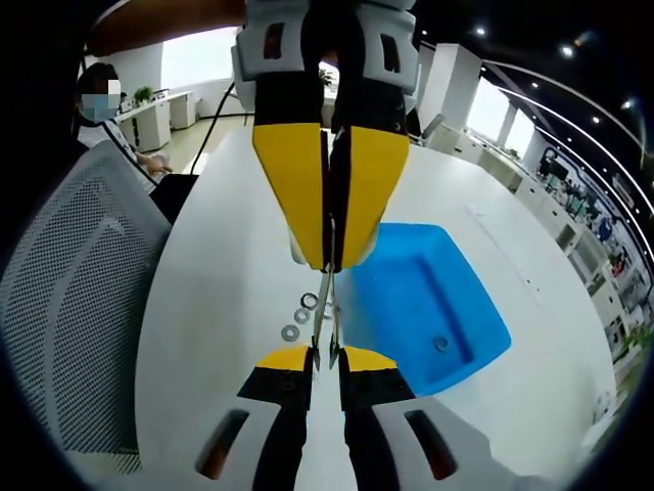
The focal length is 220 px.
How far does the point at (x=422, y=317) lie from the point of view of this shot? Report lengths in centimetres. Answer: 20.5 centimetres
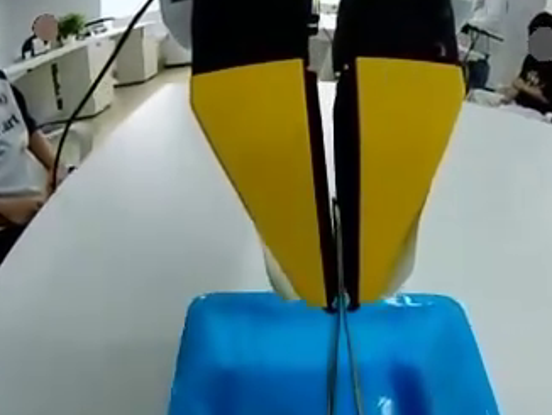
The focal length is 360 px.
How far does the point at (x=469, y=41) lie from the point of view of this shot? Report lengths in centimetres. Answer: 163.3 centimetres
